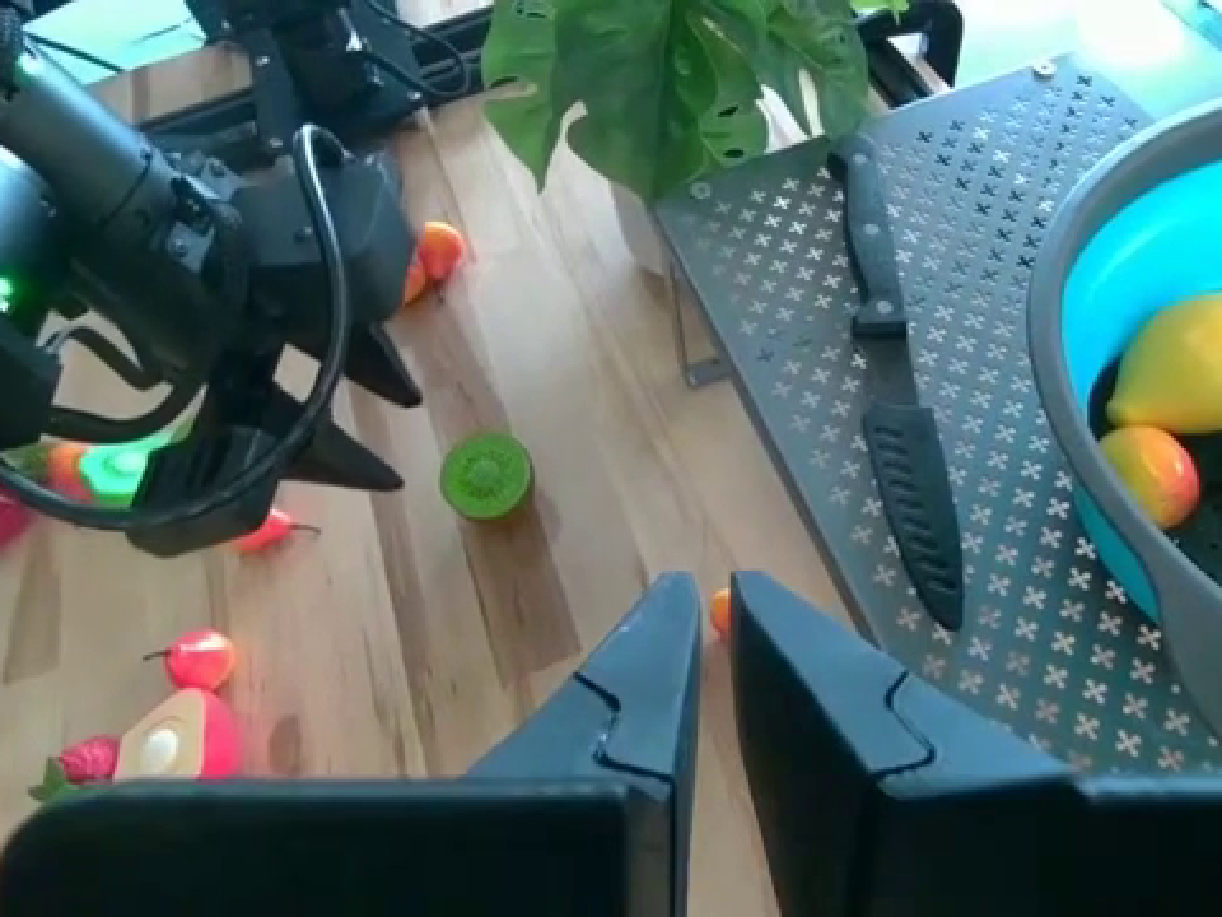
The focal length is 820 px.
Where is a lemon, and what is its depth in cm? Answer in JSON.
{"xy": [1202, 357], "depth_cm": 24.8}
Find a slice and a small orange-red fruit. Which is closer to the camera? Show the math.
Slice: at (487, 477), depth ≈ 42.6 cm
Small orange-red fruit: at (1151, 477), depth ≈ 24.1 cm
Comparison: 24.1 < 42.6
Closer to the camera: small orange-red fruit
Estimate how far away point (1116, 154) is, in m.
0.238
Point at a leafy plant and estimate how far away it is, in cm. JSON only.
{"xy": [681, 75], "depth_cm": 32.6}
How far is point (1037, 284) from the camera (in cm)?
21.9
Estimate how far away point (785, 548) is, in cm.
42.2
